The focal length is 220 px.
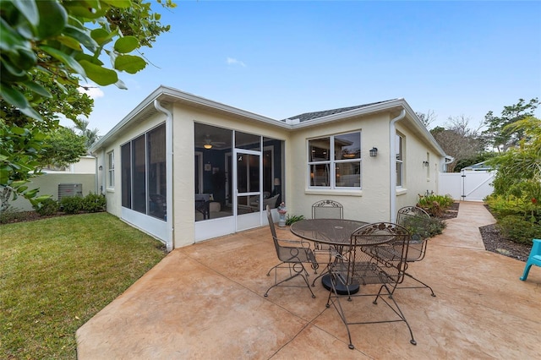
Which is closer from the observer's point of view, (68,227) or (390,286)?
(390,286)

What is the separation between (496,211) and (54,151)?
57.2 ft

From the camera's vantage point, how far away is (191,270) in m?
3.54

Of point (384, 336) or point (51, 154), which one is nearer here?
point (384, 336)

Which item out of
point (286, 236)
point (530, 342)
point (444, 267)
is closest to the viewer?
point (530, 342)

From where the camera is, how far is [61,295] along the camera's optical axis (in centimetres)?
282

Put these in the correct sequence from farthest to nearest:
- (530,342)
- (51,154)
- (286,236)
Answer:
(51,154) → (286,236) → (530,342)

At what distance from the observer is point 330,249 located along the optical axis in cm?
298

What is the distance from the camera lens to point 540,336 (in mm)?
2066

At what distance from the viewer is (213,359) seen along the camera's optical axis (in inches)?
72.1

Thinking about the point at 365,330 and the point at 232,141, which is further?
the point at 232,141

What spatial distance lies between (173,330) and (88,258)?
3073mm

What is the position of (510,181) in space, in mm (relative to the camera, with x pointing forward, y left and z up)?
(4832, -5321, -28)

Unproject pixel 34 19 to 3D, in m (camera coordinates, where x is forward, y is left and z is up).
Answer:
(0.40, 0.44, 0.30)

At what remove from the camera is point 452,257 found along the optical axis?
13.3 feet

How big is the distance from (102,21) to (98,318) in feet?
9.59

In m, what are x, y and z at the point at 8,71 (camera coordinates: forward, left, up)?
(0.49, 0.59, 0.25)

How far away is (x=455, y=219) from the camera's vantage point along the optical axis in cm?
752

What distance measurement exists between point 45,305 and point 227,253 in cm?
247

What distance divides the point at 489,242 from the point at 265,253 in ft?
16.8

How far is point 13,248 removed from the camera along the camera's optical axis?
15.3 feet

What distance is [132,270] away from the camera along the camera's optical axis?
3582 millimetres

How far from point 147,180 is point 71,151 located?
28.2 ft
